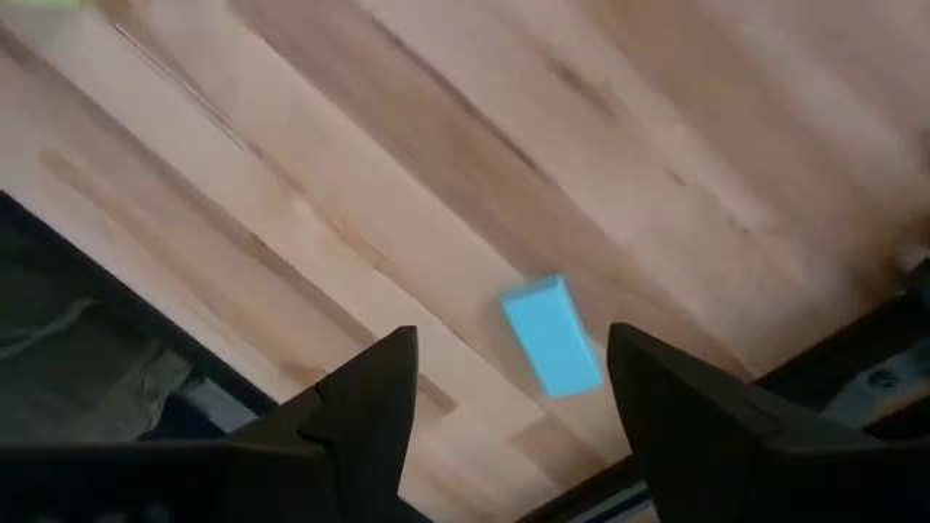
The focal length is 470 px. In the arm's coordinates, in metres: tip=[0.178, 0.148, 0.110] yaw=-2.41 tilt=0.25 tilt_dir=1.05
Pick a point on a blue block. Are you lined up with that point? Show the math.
Blue block: pixel (541, 311)
Going straight down, the gripper lands at: (561, 193)
Error right in the image ≈ -0.004 m
Error up in the image ≈ -0.055 m
Image right, in the arm's axes = (cos(yaw), sin(yaw)) = (cos(-2.41), sin(-2.41)) = (-0.744, -0.668)
Image up, in the arm's axes = (-sin(yaw), cos(yaw)) = (0.668, -0.744)
Move = error right × image right + error up × image up = -0.004 × (-0.744, -0.668) + (-0.055) × (0.668, -0.744) = (-0.034, 0.044) m
New position = tip + move = (0.178, 0.148) + (-0.034, 0.044) = (0.144, 0.192) m
Length of the move = √((-0.034)² + 0.044²) = 0.056 m
Lined up (within 0.02 m)? 0.056 ≥ 0.02, so no
